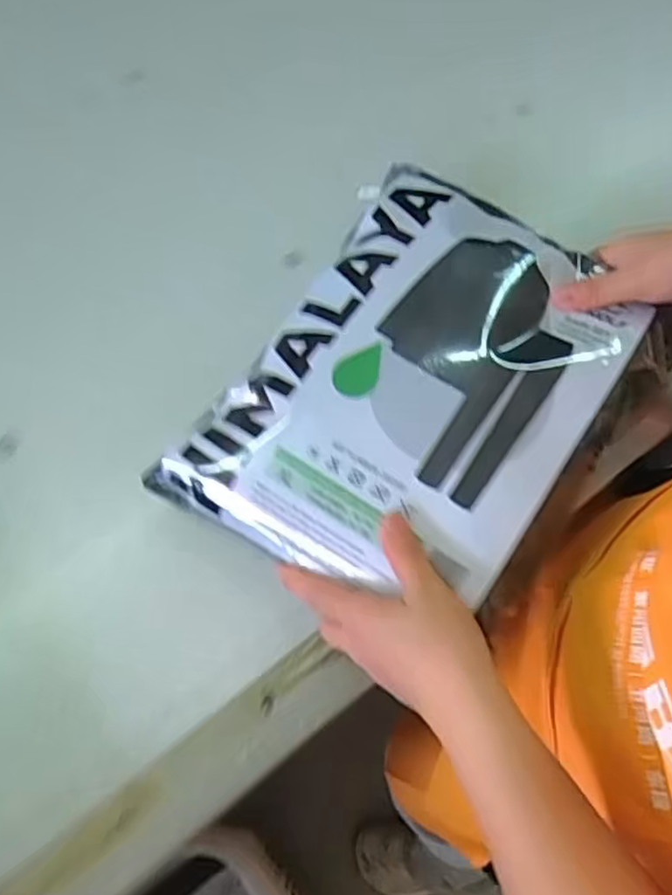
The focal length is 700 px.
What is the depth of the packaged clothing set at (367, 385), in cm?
44.6
